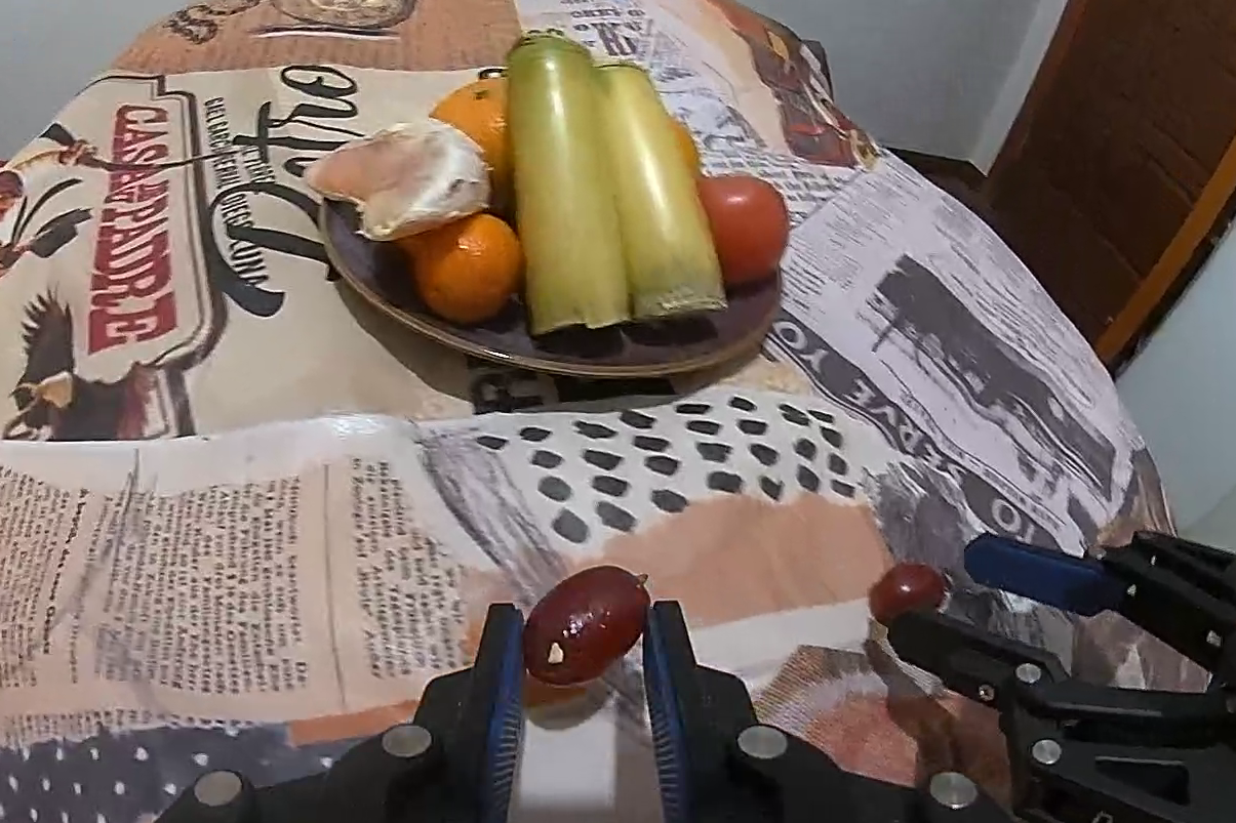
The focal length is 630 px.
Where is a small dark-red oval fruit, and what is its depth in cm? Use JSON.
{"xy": [585, 640], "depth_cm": 11.2}
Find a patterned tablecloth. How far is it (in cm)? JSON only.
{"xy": [177, 540], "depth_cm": 15.7}
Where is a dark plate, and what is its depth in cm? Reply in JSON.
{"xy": [567, 351], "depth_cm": 20.1}
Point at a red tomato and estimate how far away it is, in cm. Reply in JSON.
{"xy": [744, 228], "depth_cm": 22.7}
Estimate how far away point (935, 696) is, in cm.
17.3
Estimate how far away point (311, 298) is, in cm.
21.2
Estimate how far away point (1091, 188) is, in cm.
134.5
